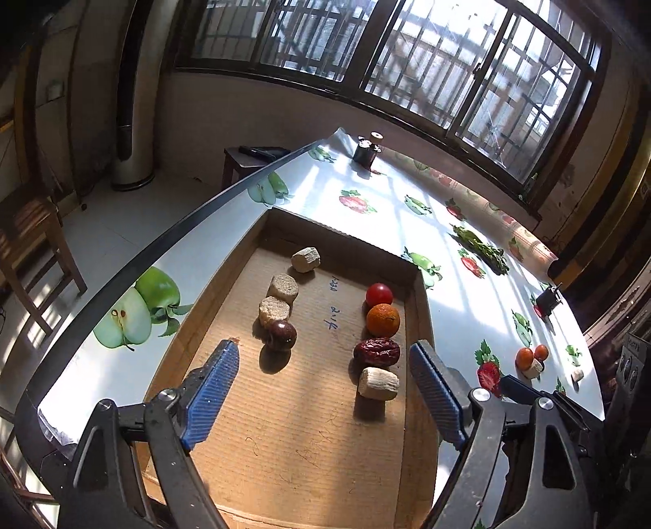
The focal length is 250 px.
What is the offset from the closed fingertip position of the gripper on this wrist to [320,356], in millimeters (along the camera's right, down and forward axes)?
(-4, 38, 83)

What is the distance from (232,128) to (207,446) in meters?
1.632

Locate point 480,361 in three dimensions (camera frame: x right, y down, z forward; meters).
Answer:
(0.212, 0.119, 0.277)

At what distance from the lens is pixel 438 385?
0.262ft

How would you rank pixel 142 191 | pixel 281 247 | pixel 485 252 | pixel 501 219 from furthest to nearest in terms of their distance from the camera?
pixel 142 191
pixel 501 219
pixel 485 252
pixel 281 247

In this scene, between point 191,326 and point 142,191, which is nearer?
point 191,326

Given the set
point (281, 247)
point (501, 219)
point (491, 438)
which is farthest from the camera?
point (501, 219)

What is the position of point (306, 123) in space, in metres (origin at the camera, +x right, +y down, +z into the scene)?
(-0.096, -0.830, 1.200)

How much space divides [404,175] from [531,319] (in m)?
0.519

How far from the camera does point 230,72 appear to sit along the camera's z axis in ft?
3.469

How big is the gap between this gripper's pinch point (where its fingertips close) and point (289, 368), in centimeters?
8.5

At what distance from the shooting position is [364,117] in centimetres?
111.0

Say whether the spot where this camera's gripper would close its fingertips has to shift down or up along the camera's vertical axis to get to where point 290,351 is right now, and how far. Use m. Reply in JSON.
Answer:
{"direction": "down", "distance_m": 0.032}

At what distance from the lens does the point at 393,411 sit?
7.76 inches

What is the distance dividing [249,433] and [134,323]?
0.129 metres

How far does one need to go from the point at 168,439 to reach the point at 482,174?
4.976 feet

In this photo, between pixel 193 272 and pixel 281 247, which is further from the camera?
pixel 281 247

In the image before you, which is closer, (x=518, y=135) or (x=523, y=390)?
(x=523, y=390)

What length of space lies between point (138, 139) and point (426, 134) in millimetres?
1802

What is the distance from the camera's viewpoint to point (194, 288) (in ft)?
0.709

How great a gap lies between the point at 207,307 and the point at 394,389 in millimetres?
170

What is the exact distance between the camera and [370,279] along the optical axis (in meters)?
0.306

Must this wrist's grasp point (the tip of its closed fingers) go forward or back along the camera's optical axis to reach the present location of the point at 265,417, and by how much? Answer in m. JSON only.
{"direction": "forward", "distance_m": 0.031}

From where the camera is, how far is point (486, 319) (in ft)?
1.123

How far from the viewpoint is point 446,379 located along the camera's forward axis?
80 millimetres

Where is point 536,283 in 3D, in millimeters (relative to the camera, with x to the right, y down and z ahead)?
(652, 28, 566)

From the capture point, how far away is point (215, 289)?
19.9cm
